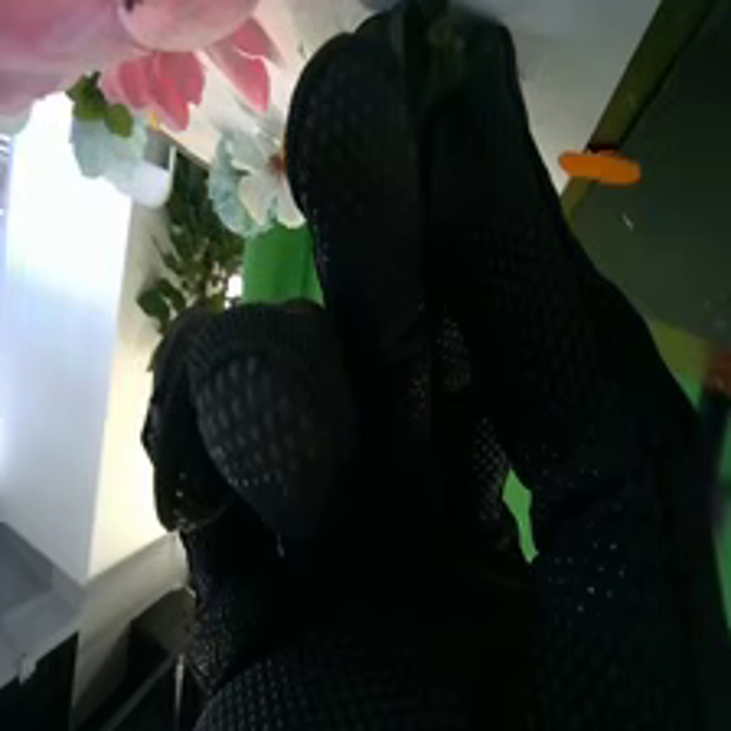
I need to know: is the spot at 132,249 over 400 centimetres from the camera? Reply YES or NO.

NO

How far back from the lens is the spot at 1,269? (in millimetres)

2784 millimetres

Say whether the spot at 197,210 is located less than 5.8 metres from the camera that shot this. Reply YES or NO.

YES

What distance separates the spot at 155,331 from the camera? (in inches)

117.4 inches

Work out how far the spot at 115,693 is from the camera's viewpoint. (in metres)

3.122 metres

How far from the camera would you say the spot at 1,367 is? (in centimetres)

281.1 centimetres

